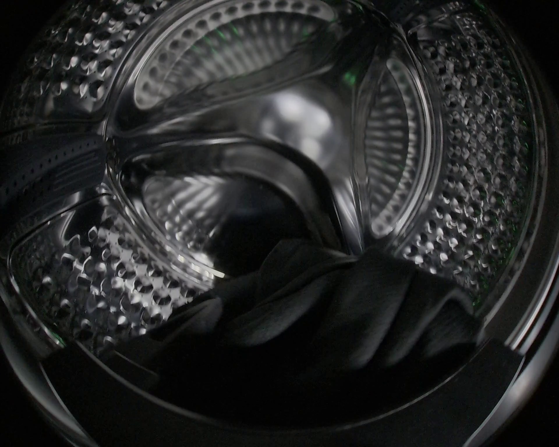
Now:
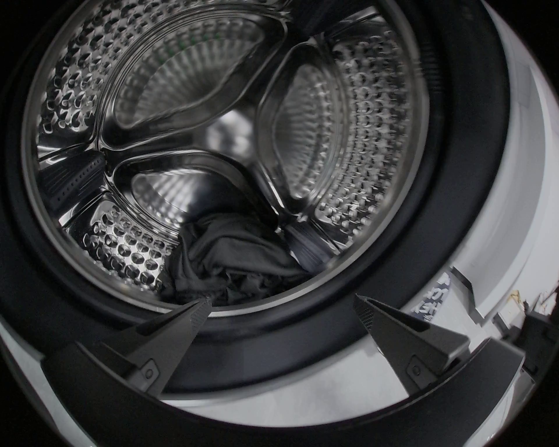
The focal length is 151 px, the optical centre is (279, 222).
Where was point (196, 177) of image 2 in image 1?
[237, 190]
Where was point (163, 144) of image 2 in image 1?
[192, 131]
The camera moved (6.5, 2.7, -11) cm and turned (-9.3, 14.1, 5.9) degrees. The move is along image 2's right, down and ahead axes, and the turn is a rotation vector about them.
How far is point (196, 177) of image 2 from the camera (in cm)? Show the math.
In image 1: (237, 190)
Lens distortion: too large to triangulate
Estimated depth ≈ 25.1 cm
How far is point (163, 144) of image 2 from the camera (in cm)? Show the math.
In image 1: (192, 131)
Lens distortion: too large to triangulate
Estimated depth ≈ 19.9 cm
